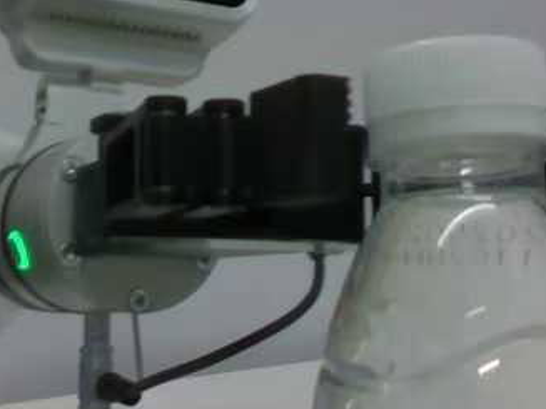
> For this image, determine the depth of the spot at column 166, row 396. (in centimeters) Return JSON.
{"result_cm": 74.1}
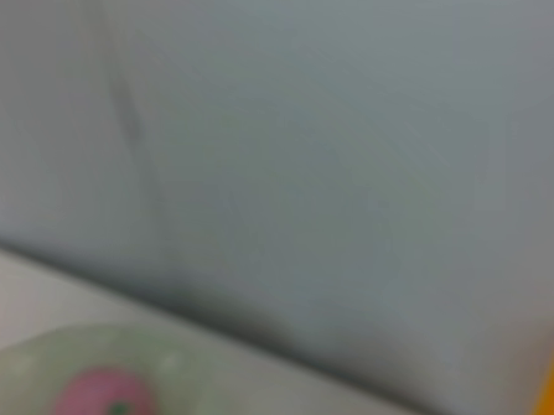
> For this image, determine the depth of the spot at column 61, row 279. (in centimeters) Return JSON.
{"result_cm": 70.7}
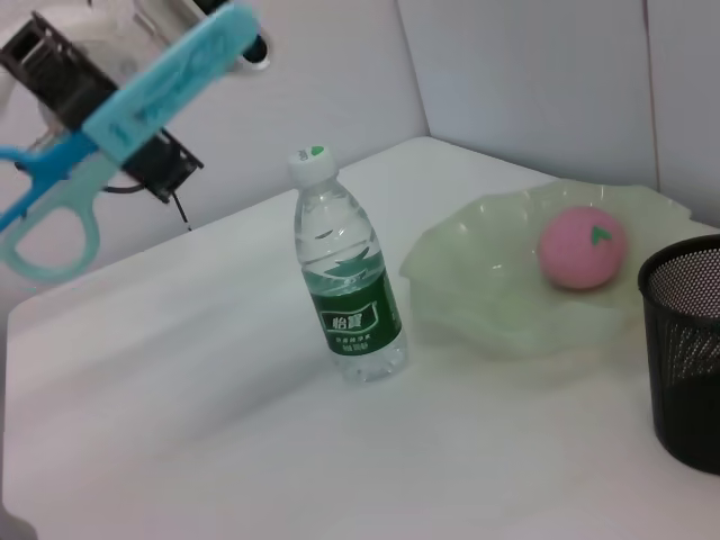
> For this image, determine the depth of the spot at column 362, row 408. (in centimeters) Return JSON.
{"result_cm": 49.2}
